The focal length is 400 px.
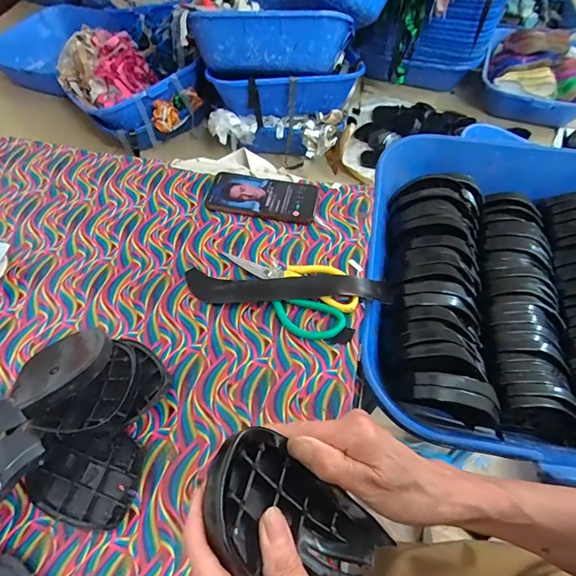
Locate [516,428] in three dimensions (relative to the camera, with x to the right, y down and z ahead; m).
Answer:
(0.358, 0.220, 0.634)

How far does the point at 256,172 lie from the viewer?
740 mm

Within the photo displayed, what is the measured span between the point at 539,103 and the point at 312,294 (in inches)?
85.69

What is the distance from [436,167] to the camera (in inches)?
32.86

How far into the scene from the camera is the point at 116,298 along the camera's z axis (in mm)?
522

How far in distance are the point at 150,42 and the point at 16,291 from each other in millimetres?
1791

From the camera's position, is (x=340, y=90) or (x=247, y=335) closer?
(x=247, y=335)

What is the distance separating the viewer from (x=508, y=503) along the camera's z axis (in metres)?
0.30

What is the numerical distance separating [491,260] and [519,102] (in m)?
1.75

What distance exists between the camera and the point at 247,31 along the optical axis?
1.40 meters

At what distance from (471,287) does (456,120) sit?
164.4 cm

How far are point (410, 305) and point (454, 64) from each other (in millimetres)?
2143

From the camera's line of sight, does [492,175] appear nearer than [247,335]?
No

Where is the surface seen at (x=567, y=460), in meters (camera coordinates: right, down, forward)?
(0.330, 0.204, 0.477)

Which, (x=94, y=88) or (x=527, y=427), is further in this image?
(x=94, y=88)

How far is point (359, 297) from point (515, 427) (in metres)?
0.36

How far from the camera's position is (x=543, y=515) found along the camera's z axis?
305 mm

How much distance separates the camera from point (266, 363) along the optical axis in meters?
0.47

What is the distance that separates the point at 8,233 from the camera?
58.9cm

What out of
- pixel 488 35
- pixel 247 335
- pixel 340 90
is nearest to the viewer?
pixel 247 335

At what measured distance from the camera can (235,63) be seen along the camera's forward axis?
1.51m

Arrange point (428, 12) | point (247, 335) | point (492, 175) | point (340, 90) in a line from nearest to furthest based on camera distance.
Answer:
point (247, 335) → point (492, 175) → point (340, 90) → point (428, 12)

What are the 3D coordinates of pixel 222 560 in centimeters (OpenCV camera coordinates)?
(-3.6, 15.2, 22.4)
